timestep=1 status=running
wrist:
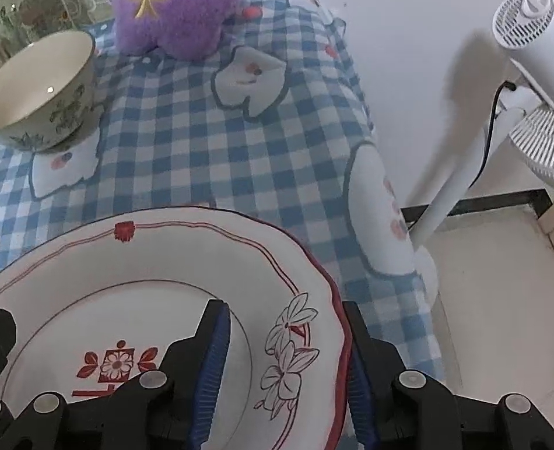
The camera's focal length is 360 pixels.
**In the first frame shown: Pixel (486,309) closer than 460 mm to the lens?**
No.

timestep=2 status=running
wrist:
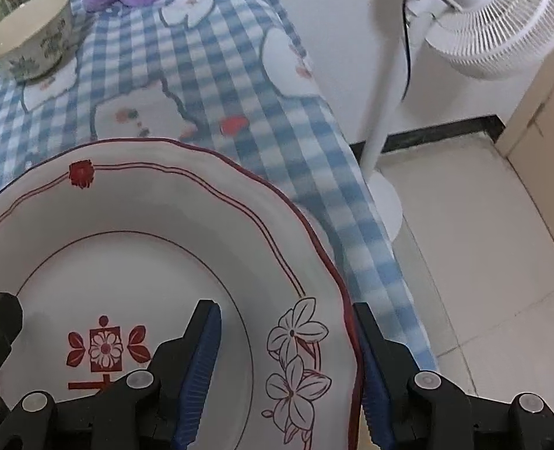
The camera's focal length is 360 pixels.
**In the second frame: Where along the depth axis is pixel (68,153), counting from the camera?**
Roughly 133 mm.

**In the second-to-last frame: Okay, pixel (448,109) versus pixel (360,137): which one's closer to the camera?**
Pixel (360,137).

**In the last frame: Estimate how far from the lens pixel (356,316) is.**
Roughly 101 mm.

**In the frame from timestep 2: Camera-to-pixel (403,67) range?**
Roughly 542 mm.

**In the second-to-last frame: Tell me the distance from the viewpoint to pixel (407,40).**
Roughly 461 mm.

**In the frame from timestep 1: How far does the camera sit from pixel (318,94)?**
Roughly 268 mm.

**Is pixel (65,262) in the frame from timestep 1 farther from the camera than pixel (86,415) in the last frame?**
Yes.

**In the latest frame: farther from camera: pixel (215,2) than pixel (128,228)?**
Yes.

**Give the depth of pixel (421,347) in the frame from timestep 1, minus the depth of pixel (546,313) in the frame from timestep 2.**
-673 mm.

